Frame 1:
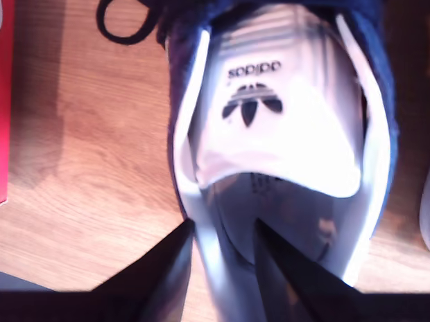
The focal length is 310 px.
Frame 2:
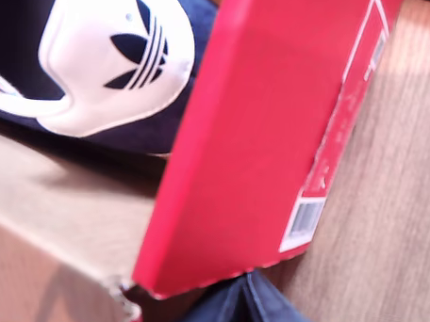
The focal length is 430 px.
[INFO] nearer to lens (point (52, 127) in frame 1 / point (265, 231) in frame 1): point (265, 231) in frame 1
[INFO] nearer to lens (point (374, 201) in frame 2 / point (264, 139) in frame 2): point (264, 139) in frame 2
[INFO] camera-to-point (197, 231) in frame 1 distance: 117mm
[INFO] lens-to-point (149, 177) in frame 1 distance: 213mm
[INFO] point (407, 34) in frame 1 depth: 158mm
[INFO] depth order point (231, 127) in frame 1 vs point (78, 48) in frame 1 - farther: point (78, 48) in frame 1
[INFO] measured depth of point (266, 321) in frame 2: 92mm
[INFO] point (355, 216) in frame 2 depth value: 175mm
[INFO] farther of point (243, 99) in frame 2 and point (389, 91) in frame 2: point (389, 91) in frame 2
